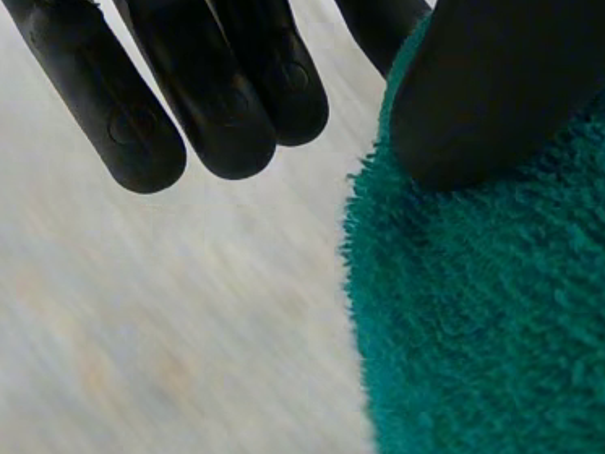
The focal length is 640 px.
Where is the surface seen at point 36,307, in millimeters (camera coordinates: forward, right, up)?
(532, -219, -66)

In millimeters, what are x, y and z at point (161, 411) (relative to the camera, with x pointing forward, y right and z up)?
(524, -113, -147)

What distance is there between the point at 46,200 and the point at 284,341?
0.236 m

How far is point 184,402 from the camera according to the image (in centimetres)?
52.5

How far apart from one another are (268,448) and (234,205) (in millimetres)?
201

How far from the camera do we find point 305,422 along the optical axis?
52.7 centimetres

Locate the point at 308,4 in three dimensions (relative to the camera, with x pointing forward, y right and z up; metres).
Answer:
(0.590, 0.006, 0.211)

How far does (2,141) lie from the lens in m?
0.552

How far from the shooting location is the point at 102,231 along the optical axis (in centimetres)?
54.5

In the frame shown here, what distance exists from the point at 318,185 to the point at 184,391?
0.673 ft

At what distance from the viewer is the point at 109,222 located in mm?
547

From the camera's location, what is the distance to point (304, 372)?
1.750ft

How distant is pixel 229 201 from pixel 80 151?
138 mm

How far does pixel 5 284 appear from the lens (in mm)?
534

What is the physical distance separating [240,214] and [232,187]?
0.084 feet

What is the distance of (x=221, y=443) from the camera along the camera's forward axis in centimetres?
52.1

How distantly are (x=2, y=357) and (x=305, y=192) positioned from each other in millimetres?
284

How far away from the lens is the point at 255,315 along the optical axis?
539 millimetres
